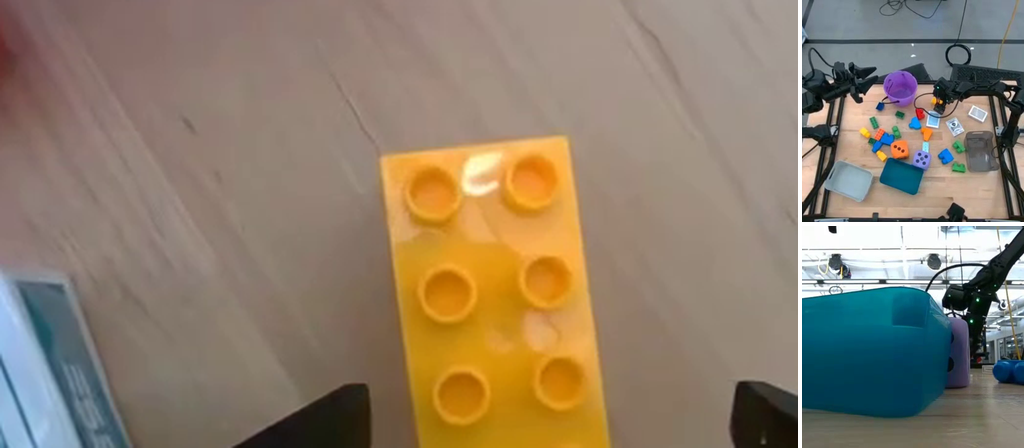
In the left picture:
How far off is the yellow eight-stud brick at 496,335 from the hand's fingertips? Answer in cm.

1.7

